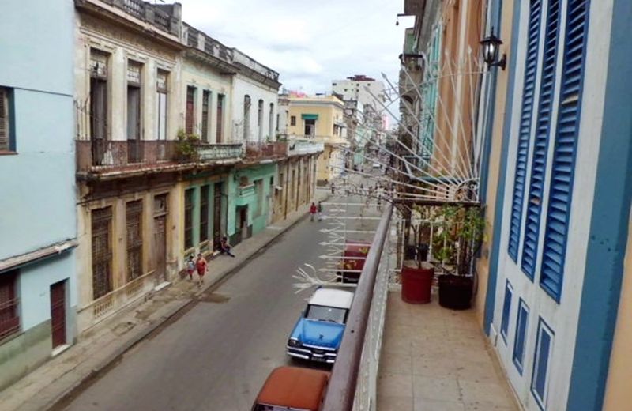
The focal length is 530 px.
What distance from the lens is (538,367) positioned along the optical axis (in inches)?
174

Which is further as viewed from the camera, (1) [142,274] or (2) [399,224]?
(1) [142,274]

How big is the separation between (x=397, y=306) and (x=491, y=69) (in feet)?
11.1

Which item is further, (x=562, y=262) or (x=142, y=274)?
(x=142, y=274)

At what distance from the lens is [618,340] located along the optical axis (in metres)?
3.16

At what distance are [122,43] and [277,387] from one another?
35.4 feet

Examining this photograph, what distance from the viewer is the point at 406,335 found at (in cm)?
586

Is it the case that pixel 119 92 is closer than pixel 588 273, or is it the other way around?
pixel 588 273

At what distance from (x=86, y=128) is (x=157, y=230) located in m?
5.27

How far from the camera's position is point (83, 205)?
43.2ft

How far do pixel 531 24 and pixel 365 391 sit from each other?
445 centimetres

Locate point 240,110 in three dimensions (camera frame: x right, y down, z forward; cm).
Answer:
(-360, -454, 2548)

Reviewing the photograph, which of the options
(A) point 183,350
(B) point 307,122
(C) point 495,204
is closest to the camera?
(C) point 495,204

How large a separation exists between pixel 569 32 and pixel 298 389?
6.36 meters

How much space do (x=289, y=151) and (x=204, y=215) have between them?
12.7m

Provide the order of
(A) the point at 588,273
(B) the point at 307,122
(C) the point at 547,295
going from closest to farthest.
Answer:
(A) the point at 588,273
(C) the point at 547,295
(B) the point at 307,122

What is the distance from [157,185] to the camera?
1727cm

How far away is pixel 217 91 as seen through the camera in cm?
2259

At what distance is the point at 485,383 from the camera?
498 centimetres

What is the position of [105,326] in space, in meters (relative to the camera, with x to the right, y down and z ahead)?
(-5.62, 3.22, 14.28)

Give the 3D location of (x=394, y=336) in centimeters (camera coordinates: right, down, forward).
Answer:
(85, 142, 580)

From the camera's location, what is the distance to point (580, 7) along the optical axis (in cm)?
407

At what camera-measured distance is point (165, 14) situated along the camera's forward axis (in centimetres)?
1747
